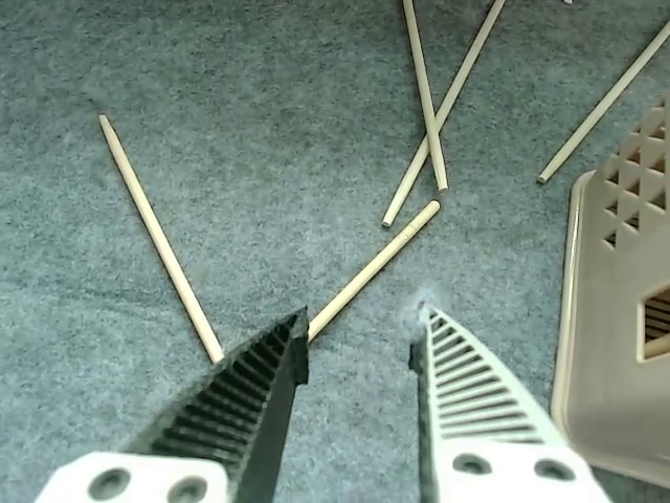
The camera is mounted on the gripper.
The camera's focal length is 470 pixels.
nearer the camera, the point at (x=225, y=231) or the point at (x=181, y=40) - The point at (x=225, y=231)
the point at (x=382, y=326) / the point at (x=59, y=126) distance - 197 millimetres
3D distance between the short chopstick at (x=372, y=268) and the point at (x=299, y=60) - 136 millimetres
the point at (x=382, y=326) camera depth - 209 millimetres
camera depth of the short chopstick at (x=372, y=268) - 215 millimetres
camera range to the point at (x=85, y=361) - 199 millimetres
